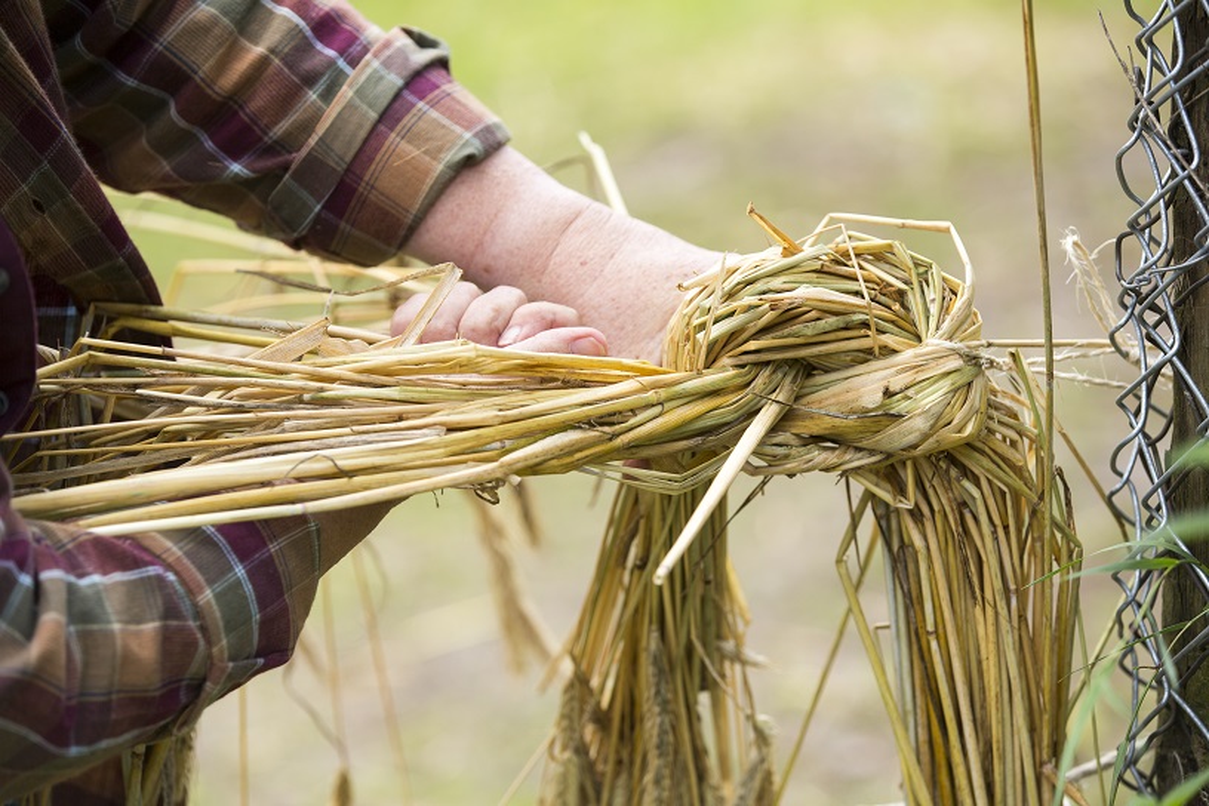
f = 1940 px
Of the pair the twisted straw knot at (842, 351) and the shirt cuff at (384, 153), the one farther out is the shirt cuff.
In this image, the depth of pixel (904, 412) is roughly 91 cm.
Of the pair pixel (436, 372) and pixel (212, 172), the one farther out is pixel (212, 172).
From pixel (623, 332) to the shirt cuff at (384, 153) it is 17 cm.
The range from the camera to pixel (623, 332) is 107 cm.
